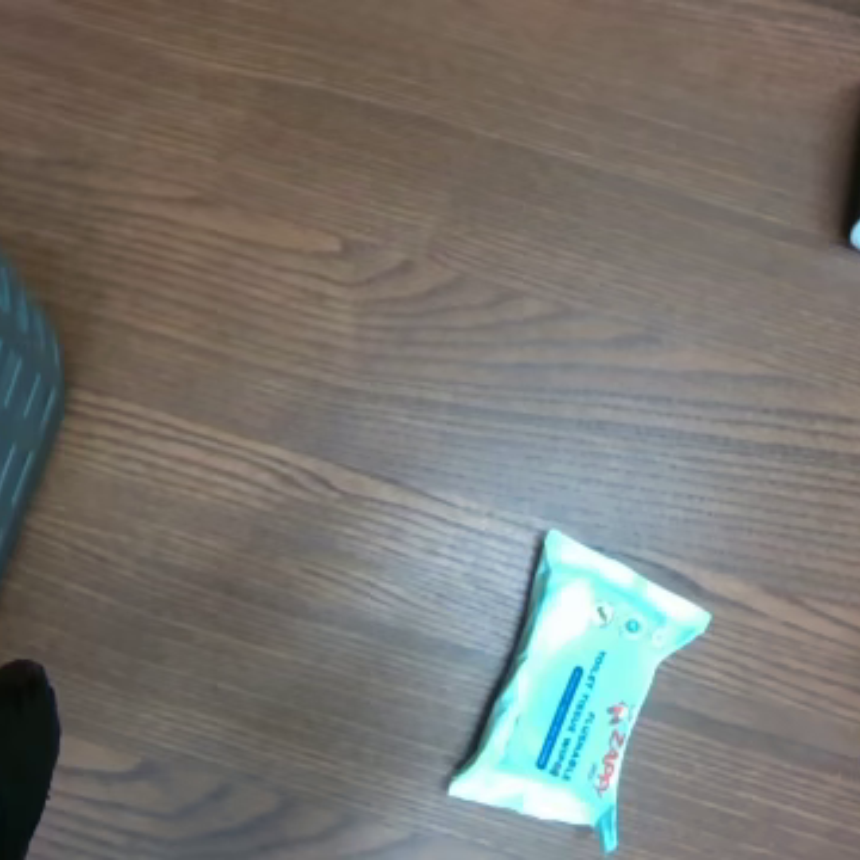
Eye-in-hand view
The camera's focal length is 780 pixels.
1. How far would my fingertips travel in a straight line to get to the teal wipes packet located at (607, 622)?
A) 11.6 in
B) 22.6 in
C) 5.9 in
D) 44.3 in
A) 11.6 in
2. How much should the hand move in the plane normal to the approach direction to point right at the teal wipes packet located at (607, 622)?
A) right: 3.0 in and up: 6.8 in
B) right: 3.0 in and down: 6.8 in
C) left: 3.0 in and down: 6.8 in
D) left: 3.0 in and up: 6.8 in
B) right: 3.0 in and down: 6.8 in
